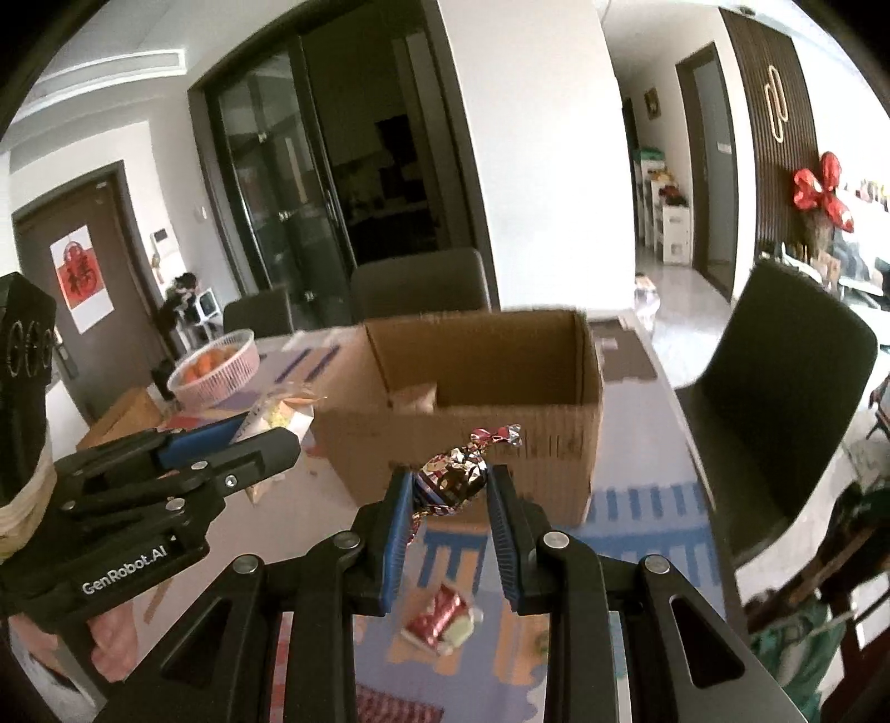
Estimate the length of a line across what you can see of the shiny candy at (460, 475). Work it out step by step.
Real size ~ 1.8 cm
Edge pixels: (444, 452), (474, 496)
Size in the image = sqrt((474 - 444)**2 + (496 - 452)**2) = 53 px
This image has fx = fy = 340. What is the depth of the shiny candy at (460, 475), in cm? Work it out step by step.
Distance = focal length * real size / size in the image = 340 * 1.8 / 53 = 11.5 cm
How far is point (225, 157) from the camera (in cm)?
134.9
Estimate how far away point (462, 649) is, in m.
0.208
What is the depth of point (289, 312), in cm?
88.5
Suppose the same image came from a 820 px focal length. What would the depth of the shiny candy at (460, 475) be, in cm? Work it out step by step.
Distance = focal length * real size / size in the image = 820 * 1.8 / 53 = 27.8 cm
